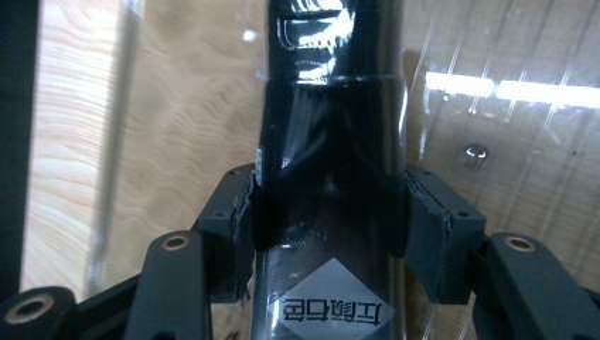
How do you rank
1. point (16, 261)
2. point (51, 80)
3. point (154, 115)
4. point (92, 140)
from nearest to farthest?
1. point (154, 115)
2. point (92, 140)
3. point (51, 80)
4. point (16, 261)

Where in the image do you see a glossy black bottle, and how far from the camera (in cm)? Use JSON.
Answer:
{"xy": [329, 142], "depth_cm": 7.2}

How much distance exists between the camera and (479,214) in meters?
0.069

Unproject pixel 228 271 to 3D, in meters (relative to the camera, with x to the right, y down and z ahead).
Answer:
(-0.017, 0.024, 0.071)

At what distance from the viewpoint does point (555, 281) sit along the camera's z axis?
54mm

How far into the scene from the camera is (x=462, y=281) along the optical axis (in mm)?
72

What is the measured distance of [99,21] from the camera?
0.195 m

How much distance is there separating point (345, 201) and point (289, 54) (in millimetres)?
37

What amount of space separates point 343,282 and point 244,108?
0.317 feet

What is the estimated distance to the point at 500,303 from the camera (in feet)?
0.198

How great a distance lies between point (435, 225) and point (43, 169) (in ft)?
0.954

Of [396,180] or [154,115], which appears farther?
[154,115]

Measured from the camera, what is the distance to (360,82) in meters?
0.069

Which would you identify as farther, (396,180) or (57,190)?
(57,190)

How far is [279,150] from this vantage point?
0.246ft

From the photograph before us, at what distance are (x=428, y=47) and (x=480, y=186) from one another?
0.051m

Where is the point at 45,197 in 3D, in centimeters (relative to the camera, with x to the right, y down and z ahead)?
(-20.2, 2.2, 24.3)

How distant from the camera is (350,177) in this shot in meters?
0.073
